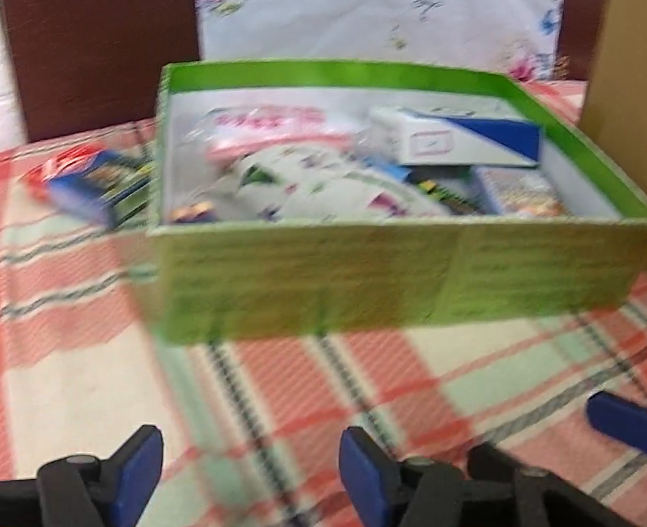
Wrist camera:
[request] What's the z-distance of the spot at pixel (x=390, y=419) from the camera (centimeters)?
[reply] 21.9 cm.
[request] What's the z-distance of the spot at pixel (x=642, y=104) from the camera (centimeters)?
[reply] 30.4 cm.
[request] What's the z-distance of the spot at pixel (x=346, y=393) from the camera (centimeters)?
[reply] 22.8 cm.
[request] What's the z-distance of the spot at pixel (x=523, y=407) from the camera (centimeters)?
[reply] 23.2 cm.
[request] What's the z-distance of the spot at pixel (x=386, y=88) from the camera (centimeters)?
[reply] 39.7 cm.
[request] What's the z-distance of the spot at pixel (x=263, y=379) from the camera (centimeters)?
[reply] 22.9 cm.
